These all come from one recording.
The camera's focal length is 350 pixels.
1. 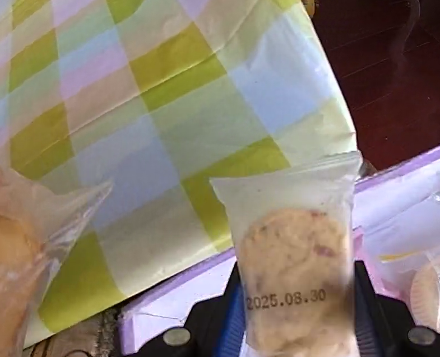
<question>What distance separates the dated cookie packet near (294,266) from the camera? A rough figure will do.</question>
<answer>104 millimeters</answer>
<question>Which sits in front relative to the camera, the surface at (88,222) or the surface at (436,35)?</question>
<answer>The surface at (88,222)</answer>
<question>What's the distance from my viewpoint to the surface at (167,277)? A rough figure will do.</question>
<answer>179 millimeters</answer>
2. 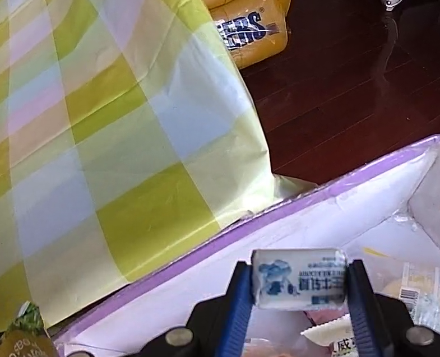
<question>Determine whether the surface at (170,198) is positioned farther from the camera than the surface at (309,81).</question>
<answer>No</answer>
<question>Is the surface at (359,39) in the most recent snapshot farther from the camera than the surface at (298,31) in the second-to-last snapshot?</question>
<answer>Yes</answer>
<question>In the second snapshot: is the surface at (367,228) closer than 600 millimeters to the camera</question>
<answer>Yes</answer>
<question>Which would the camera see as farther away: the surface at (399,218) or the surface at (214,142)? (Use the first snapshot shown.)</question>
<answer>The surface at (399,218)</answer>
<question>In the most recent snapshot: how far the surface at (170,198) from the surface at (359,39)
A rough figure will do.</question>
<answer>1217 millimeters</answer>
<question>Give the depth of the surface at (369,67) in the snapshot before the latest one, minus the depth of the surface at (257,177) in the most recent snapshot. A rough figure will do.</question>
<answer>789 millimeters</answer>
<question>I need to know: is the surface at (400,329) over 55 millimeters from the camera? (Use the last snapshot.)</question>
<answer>Yes</answer>
